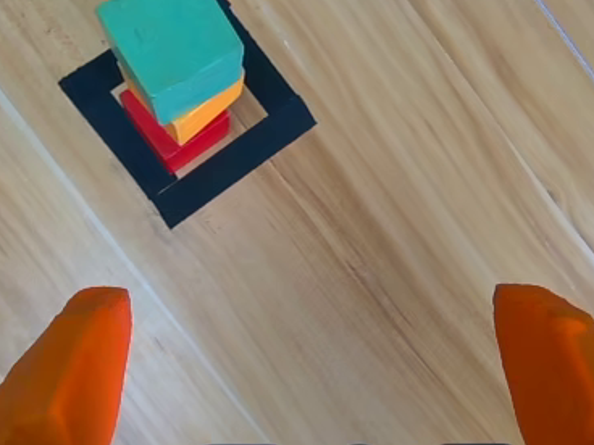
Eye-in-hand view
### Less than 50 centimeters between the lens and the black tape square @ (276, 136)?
Yes.

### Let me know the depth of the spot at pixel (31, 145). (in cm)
Roughly 34.6 centimeters.

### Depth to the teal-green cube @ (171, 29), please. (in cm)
Roughly 24.0 centimeters.

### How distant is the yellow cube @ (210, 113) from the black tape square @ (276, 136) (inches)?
Roughly 2.7 inches.

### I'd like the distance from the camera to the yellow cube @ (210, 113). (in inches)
Roughly 11.8 inches.

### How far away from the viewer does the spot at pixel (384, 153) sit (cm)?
Roughly 36.9 centimeters.

